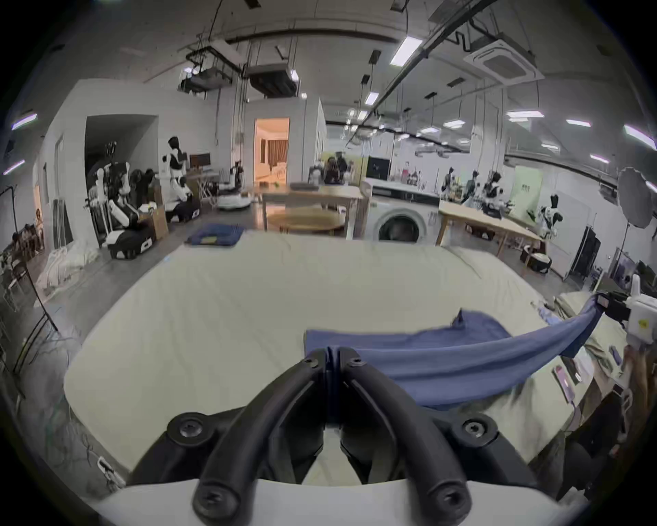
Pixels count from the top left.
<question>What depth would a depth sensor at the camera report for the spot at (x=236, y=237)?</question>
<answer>Approximately 88.7 centimeters.</answer>
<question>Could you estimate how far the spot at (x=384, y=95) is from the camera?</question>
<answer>Approximately 489.8 centimeters.</answer>
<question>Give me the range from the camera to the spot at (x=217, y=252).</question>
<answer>Approximately 76.4 centimeters.</answer>
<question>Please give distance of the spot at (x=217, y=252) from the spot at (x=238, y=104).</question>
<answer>Approximately 611.6 centimeters.</answer>
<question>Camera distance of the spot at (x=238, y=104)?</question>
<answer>Approximately 408.8 centimeters.</answer>
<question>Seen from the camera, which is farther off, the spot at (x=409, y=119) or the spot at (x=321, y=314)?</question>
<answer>The spot at (x=409, y=119).</answer>
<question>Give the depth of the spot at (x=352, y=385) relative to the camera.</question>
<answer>Approximately 7.7 centimeters.</answer>
